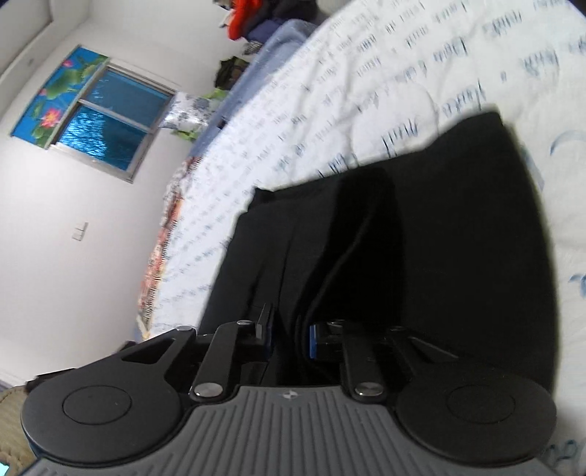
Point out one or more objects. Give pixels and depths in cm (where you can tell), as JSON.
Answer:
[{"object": "sheet", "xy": [366, 73], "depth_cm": 25.2}, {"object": "pants", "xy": [458, 238], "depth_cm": 11.6}, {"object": "window", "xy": [106, 114]}]

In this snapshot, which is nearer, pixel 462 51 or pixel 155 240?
pixel 462 51

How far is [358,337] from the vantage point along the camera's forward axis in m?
0.085

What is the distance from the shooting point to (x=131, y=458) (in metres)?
0.033

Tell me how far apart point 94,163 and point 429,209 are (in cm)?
284.2

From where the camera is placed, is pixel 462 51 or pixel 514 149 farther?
pixel 462 51

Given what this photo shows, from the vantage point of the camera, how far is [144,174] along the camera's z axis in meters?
2.301

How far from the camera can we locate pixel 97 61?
199.5cm

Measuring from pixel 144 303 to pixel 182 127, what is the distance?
6.070 feet

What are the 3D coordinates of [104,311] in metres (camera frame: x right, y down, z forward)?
(-1.650, 0.547, 1.966)

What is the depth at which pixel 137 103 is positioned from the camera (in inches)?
90.59

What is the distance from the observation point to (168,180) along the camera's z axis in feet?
7.928

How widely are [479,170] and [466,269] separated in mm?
50

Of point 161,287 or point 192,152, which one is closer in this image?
point 161,287

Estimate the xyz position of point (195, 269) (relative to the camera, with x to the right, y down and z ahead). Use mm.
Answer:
(-195, 40, 527)

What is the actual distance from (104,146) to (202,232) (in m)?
2.442

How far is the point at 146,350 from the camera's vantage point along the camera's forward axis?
0.241ft

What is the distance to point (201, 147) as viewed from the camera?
1570 mm
